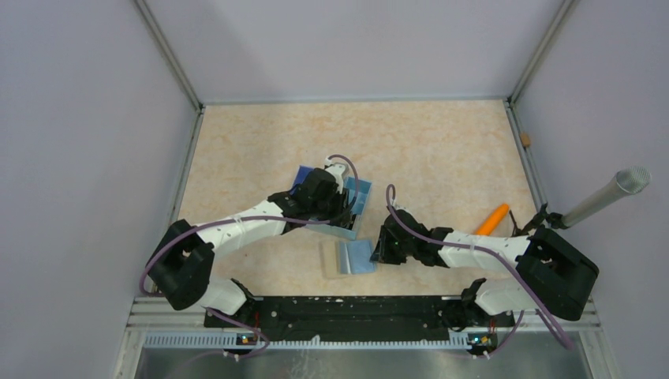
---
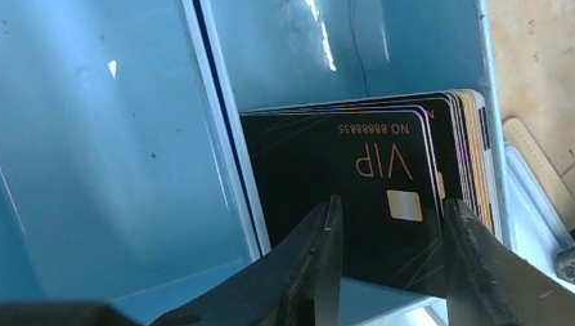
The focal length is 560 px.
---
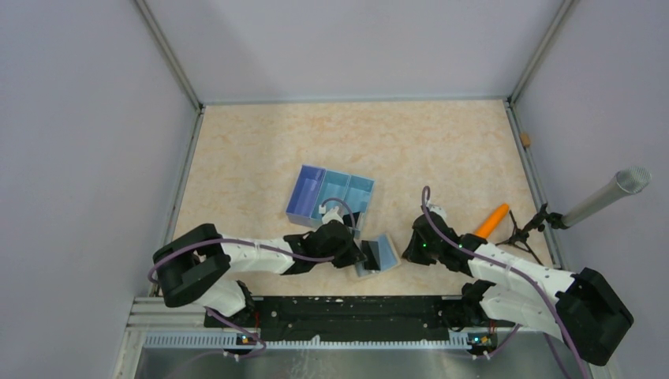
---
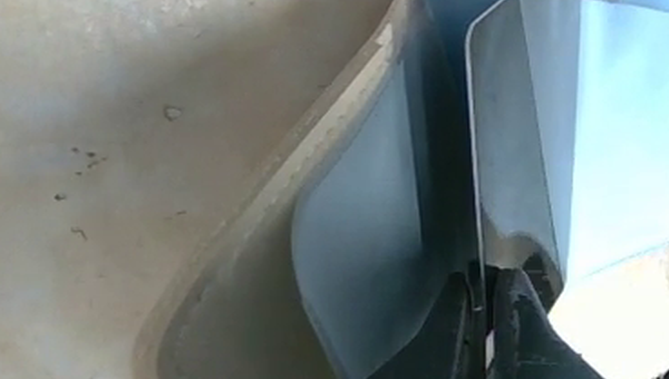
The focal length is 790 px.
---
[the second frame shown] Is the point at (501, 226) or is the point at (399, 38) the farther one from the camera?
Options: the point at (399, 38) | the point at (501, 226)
the point at (399, 38)
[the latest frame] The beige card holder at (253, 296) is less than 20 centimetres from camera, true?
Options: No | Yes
Yes
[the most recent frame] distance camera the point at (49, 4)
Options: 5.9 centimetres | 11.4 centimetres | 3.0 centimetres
11.4 centimetres
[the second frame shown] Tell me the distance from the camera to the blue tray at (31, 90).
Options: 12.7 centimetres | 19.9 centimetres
19.9 centimetres
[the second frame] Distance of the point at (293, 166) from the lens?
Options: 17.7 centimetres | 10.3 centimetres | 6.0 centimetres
17.7 centimetres
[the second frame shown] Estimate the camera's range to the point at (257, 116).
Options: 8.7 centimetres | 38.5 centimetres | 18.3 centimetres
18.3 centimetres
